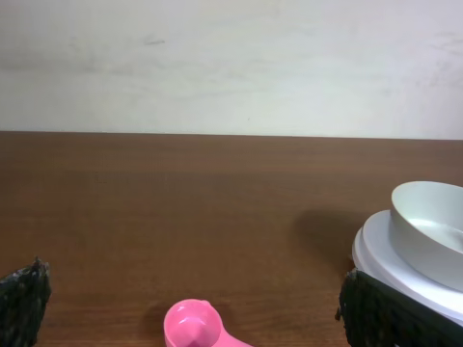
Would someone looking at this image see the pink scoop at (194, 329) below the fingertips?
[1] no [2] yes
2
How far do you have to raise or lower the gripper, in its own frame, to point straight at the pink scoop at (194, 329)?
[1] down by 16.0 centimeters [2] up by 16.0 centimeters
1
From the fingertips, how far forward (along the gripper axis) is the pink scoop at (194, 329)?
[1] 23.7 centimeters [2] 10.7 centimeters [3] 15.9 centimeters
2
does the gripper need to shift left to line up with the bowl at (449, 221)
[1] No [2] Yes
1
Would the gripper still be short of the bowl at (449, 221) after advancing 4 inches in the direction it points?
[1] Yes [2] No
1
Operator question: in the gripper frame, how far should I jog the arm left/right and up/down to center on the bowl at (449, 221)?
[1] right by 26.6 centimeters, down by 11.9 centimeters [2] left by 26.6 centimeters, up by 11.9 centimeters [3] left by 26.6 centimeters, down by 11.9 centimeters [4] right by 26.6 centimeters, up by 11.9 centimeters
1
